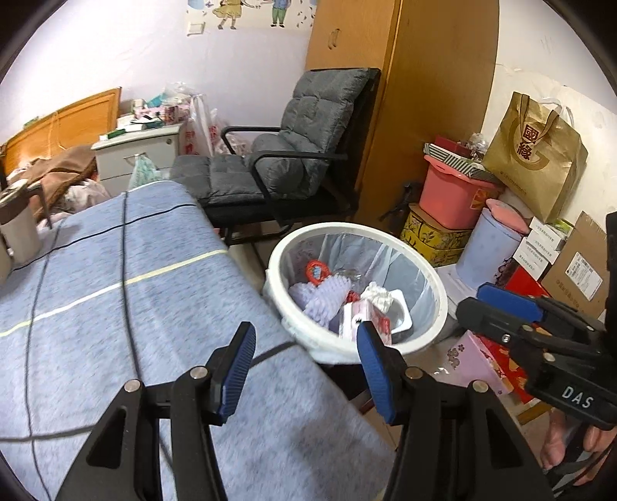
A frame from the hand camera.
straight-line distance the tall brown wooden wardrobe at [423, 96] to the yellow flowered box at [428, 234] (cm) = 48.0
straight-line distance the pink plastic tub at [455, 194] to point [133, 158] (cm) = 117.7
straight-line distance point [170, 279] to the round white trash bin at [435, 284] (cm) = 34.5
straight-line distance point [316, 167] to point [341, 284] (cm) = 43.4
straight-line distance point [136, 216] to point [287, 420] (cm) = 38.4
